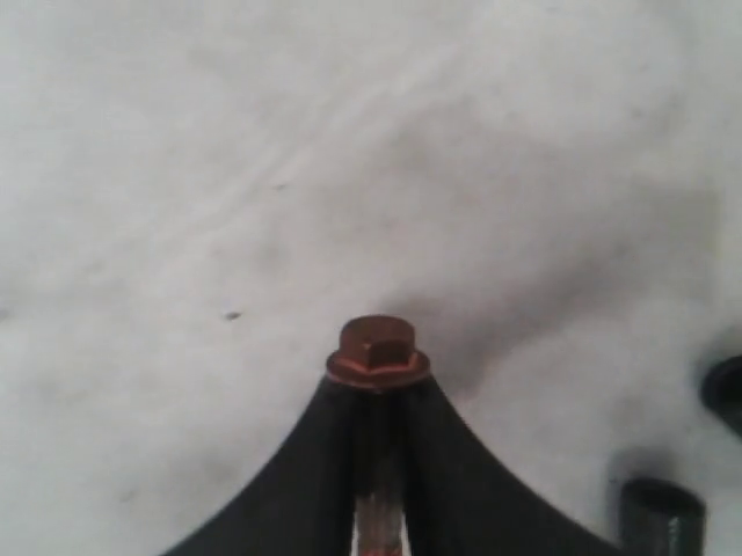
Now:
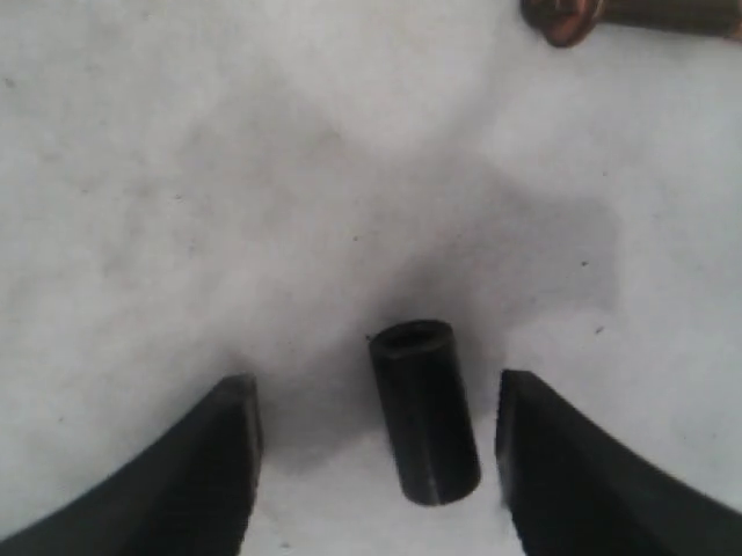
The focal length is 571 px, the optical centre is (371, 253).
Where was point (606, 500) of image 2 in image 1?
on the gripper
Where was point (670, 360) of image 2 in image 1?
out of view
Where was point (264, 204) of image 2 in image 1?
[608, 333]
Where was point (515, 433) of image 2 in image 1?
on the gripper
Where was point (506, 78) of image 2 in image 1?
out of view
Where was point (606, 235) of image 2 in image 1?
out of view
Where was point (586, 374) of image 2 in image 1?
out of view
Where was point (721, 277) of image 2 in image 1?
out of view
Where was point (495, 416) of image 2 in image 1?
on the gripper
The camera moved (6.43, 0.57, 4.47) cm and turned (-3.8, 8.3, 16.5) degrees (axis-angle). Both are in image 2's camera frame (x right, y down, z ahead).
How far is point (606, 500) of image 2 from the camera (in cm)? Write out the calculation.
Match in image 1: it moves with the camera, so can't triangulate
Estimated depth: about 7.2 cm
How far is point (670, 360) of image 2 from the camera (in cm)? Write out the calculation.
Match in image 1: out of view, so can't triangulate
Estimated depth: about 14.4 cm
